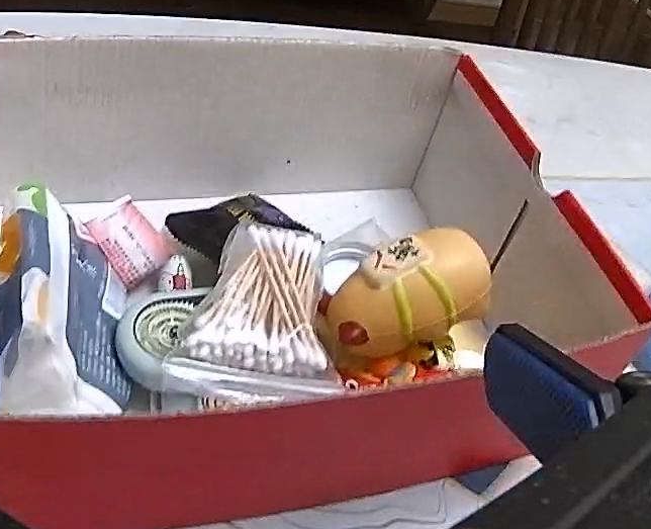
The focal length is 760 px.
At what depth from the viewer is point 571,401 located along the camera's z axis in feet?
0.34

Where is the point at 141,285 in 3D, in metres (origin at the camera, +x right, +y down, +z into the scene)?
(-0.094, 0.012, 0.383)

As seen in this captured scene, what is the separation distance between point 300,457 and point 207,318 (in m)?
0.08

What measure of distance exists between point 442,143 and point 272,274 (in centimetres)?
17.2

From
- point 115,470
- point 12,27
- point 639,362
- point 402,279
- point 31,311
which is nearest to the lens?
point 115,470

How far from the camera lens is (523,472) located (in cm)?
37.4

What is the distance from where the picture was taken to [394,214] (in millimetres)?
486

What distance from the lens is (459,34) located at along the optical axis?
2.28 m

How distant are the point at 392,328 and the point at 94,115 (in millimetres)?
192

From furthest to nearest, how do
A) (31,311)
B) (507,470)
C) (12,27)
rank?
(12,27) > (507,470) > (31,311)

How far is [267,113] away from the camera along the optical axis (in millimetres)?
422

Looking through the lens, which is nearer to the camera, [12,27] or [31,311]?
[31,311]

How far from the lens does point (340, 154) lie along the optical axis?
46.2 cm

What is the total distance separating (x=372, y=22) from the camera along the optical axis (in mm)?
2161

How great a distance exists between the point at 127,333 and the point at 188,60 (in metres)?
0.15

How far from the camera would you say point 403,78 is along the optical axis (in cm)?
43.3

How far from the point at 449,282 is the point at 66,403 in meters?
0.17

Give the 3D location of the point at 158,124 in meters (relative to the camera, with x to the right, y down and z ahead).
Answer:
(-0.091, -0.075, 0.401)

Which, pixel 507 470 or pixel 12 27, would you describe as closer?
pixel 507 470

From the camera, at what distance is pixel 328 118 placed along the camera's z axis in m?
0.44

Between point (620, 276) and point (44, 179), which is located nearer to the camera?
point (620, 276)

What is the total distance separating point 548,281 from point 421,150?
0.464ft

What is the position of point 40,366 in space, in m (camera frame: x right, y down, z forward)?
(-0.109, 0.042, 0.279)
